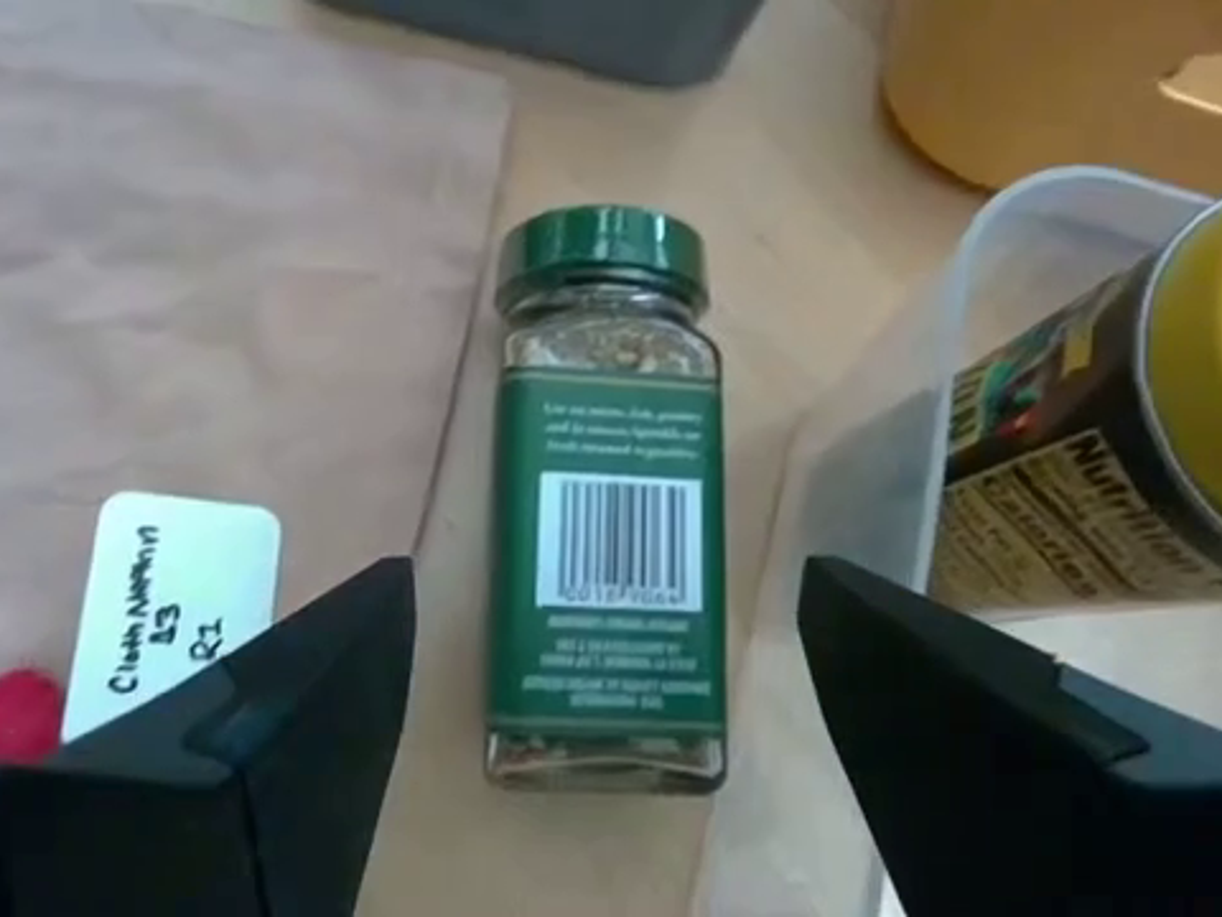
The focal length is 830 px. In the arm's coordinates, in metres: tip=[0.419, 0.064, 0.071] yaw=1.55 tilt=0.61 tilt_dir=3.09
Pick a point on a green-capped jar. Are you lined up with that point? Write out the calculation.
Green-capped jar: pixel (602, 505)
Going straight down, the gripper lands at: (599, 611)
Error right in the picture ≈ 0.001 m
Error up in the picture ≈ 0.019 m
Picture right, in the arm's axes = (cos(yaw), sin(yaw)) = (cos(1.55), sin(1.55)) = (0.021, 1.000)
Picture up, in the arm's axes = (-sin(yaw), cos(yaw)) = (-1.000, 0.021)
Move = error right × picture right + error up × picture up = 0.001 × (0.021, 1.000) + 0.019 × (-1.000, 0.021) = (-0.019, 0.001) m
Goal = tip + move = (0.419, 0.064) + (-0.019, 0.001) = (0.400, 0.065) m
Length of the move = √((-0.019)² + 0.001²) = 0.019 m
Lined up (within 0.02 m)? 0.019 < 0.02, so yes
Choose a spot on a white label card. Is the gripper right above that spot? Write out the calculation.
White label card: pixel (176, 612)
Going straight down, the gripper lands at: (599, 611)
Error right in the picture ≈ -0.082 m
Error up in the picture ≈ 0.001 m
Picture right, in the arm's axes = (cos(yaw), sin(yaw)) = (cos(1.55), sin(1.55)) = (0.021, 1.000)
Picture up, in the arm's axes = (-sin(yaw), cos(yaw)) = (-1.000, 0.021)
Move = error right × picture right + error up × picture up = -0.082 × (0.021, 1.000) + 0.001 × (-1.000, 0.021) = (-0.003, -0.082) m
Goal = tip + move = (0.419, 0.064) + (-0.003, -0.082) = (0.416, -0.018) m
Length of the move = √((-0.003)² + (-0.082)²) = 0.082 m
Lined up (within 0.02 m)? 0.082 ≥ 0.02, so no
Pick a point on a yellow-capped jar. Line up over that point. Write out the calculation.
Yellow-capped jar: pixel (1179, 406)
Going straight down, the gripper lands at: (599, 611)
Error right in the picture ≈ 0.058 m
Error up in the picture ≈ 0.018 m
Picture right, in the arm's axes = (cos(yaw), sin(yaw)) = (cos(1.55), sin(1.55)) = (0.021, 1.000)
Picture up, in the arm's axes = (-sin(yaw), cos(yaw)) = (-1.000, 0.021)
Move = error right × picture right + error up × picture up = 0.058 × (0.021, 1.000) + 0.018 × (-1.000, 0.021) = (-0.017, 0.058) m
Goal = tip + move = (0.419, 0.064) + (-0.017, 0.058) = (0.402, 0.122) m
Length of the move = √((-0.017)² + 0.058²) = 0.060 m
Lined up already (within 0.02 m)? 0.060 ≥ 0.02, so no
